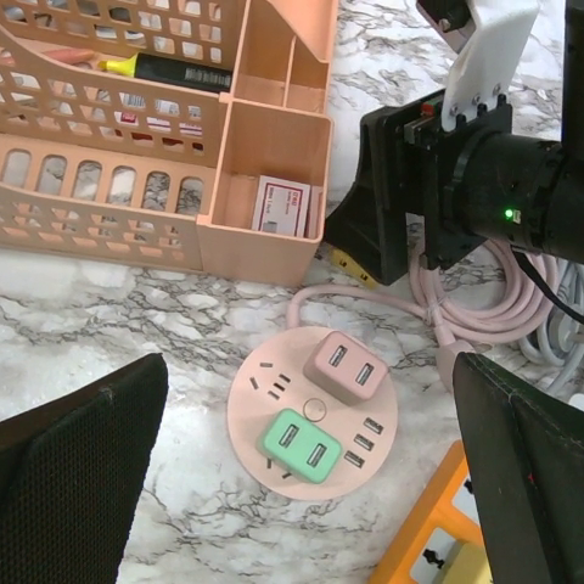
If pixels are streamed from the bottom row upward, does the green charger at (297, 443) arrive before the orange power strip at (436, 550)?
no

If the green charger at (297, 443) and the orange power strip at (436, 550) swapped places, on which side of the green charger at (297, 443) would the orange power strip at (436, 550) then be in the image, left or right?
left

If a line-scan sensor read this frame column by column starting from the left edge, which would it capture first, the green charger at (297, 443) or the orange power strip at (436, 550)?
the green charger

